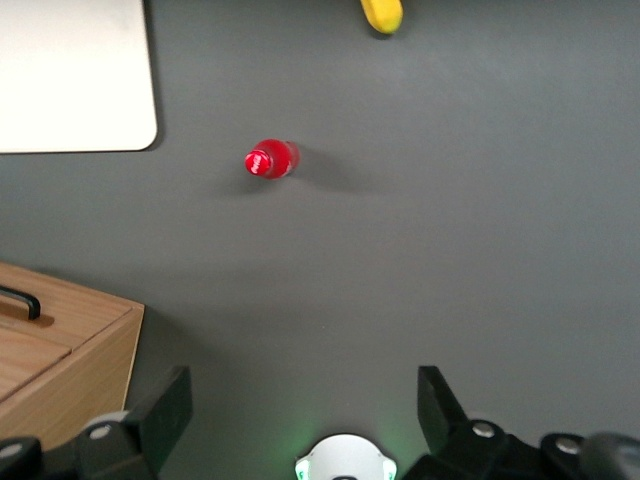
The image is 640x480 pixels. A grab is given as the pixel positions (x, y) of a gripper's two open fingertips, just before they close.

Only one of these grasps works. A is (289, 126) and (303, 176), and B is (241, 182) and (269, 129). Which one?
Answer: B

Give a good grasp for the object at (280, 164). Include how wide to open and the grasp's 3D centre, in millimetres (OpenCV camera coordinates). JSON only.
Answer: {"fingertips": [[261, 135], [277, 184]], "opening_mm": 58, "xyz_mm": [-64, -93, 448]}

